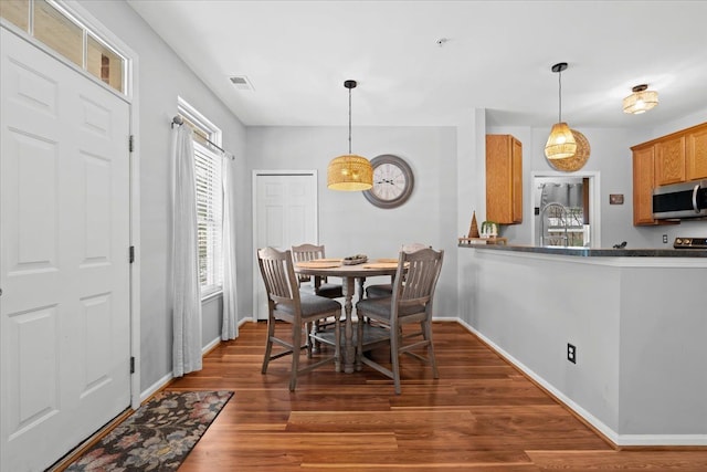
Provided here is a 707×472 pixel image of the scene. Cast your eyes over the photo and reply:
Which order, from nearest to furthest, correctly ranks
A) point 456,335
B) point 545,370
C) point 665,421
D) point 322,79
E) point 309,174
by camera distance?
point 665,421 < point 545,370 < point 322,79 < point 456,335 < point 309,174

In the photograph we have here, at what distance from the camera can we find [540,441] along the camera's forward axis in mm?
1671

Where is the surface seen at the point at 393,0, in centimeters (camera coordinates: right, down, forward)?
(26, -150, 195)

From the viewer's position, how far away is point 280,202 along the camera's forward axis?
4191 mm

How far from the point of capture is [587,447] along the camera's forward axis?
1.62 metres

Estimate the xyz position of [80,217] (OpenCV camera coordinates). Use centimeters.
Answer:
(-146, -10, 163)

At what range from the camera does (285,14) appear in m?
2.07

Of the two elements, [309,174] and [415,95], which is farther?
[309,174]

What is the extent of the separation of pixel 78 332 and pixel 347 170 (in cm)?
214

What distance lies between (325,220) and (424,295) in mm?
2119

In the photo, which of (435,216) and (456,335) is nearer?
(456,335)

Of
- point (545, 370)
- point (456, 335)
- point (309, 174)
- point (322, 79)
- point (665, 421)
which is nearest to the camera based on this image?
point (665, 421)

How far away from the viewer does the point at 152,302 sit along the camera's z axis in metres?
2.21

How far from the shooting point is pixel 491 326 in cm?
308

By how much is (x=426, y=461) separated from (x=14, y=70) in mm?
2595

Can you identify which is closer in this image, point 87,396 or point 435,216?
point 87,396

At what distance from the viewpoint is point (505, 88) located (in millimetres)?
3174

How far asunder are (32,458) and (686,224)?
6.35 meters

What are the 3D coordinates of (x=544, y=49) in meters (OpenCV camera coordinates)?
(1.54, -1.51, 2.47)

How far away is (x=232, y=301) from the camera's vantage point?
3.36 m

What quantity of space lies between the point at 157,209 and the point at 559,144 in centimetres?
350

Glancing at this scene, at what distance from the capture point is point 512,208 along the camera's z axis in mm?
3770

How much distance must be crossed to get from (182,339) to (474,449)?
216cm
